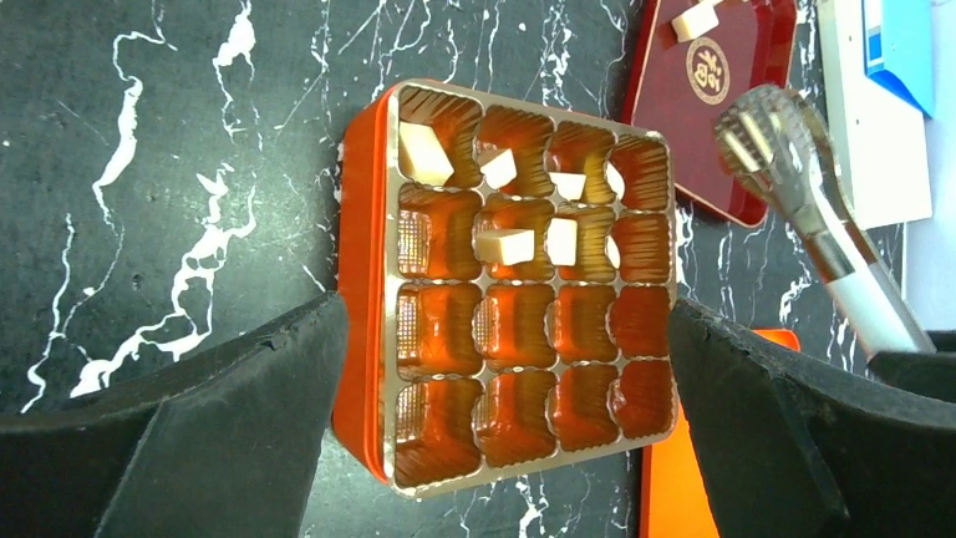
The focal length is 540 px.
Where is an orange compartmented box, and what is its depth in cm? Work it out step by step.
Location: (540, 404)
Endpoints: (503, 476), (517, 101)
Size in pixels = √((517 - 503)² + (476 - 101)²) = 375 px
True size ≈ 17.7 cm
Distance = focal length × true size / size in pixels = 540 × 17.7 / 375 = 25.5 cm
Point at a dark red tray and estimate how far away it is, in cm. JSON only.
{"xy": [676, 105], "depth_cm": 41.8}
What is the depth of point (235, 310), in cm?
24.8
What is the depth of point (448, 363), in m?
0.261
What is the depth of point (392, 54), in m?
0.295
